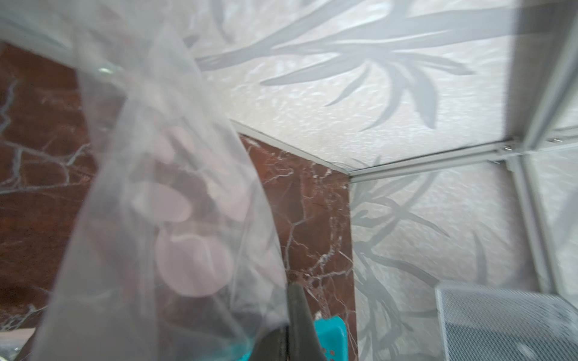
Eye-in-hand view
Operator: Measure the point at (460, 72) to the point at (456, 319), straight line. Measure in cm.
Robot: 41.3
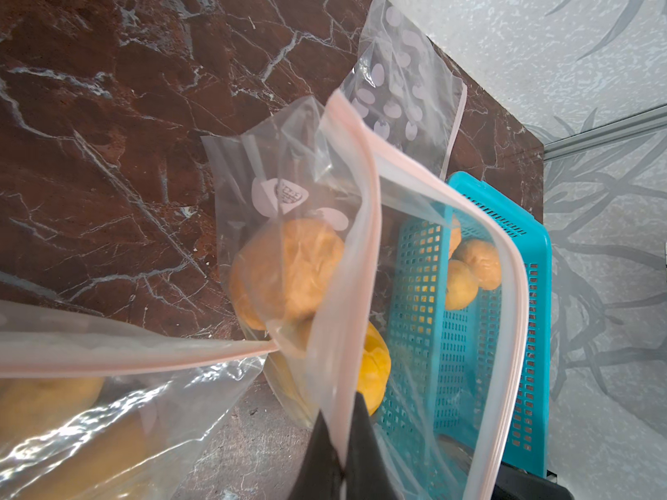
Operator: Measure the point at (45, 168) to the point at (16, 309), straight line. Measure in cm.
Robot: 9.4
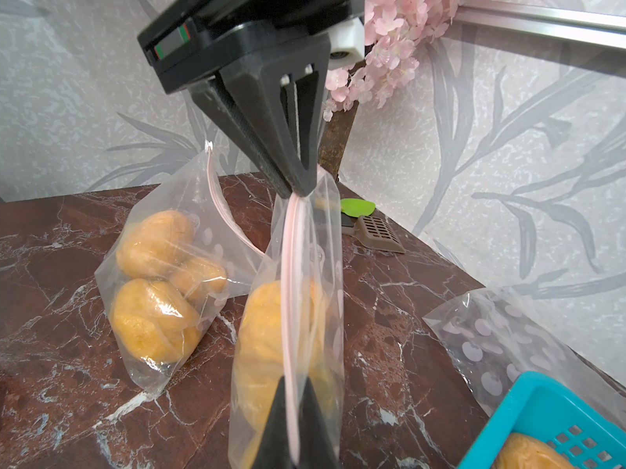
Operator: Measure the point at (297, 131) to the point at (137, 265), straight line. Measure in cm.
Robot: 21.1
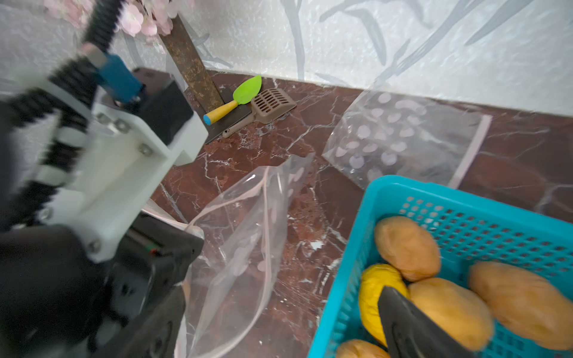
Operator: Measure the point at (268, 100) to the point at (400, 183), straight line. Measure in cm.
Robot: 36.2
